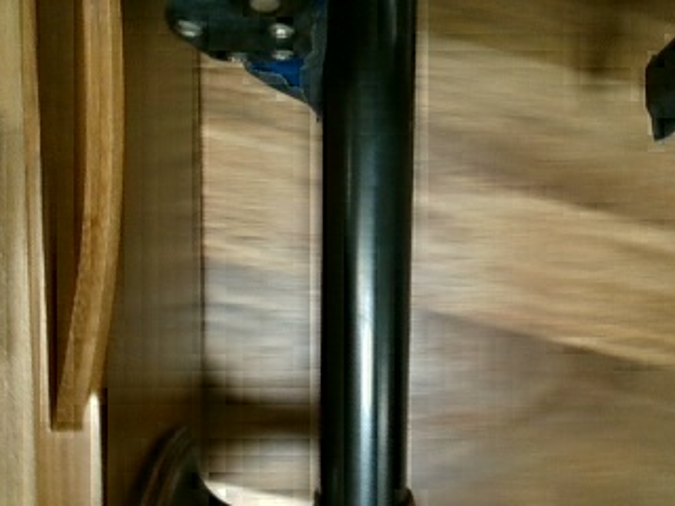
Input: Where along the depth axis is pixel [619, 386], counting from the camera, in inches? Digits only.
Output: 8.8
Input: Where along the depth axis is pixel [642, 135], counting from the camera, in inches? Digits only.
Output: 8.5
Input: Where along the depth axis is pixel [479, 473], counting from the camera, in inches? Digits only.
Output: 8.9
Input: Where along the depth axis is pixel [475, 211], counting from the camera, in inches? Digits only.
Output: 8.5
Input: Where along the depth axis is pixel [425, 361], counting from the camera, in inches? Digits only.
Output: 8.7
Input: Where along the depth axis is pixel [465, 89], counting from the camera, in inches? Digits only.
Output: 8.4
